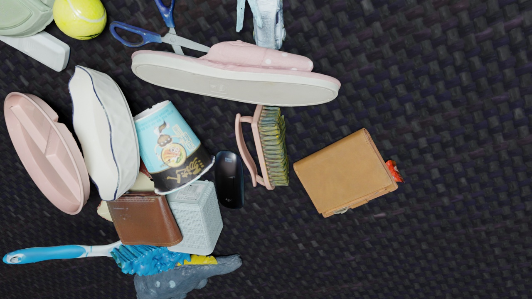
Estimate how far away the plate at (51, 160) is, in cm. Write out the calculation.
Opposite edges: (11, 92), (78, 213)
Physical size ≈ 24.1 cm
Size in pixels = √((78 − 11)² + (213 − 92)²) = 138 px
Focal length ≈ 380 px
Distance = focal length × physical size ÷ size in pixels = 380 × 24.1 ÷ 138 = 66.4 cm
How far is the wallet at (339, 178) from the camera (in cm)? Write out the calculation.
Opposite edges: (307, 194), (381, 156)
Physical size ≈ 12.9 cm
Size in pixels = √((381 − 307)² + (194 − 156)²) = 83 px
Distance = focal length × physical size ÷ size in pixels = 380 × 12.9 ÷ 83 = 59.1 cm
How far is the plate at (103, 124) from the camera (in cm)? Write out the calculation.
Opposite edges: (78, 65), (120, 196)
Physical size ≈ 21.1 cm
Size in pixels = √((120 − 78)² + (196 − 65)²) = 138 px
Distance = focal length × physical size ÷ size in pixels = 380 × 21.1 ÷ 138 = 58.1 cm
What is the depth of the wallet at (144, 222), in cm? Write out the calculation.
Opposite edges: (106, 201), (182, 240)
Physical size ≈ 14.5 cm
Size in pixels = √((182 − 106)² + (240 − 201)²) = 85 px
Distance = focal length × physical size ÷ size in pixels = 380 × 14.5 ÷ 85 = 64.8 cm
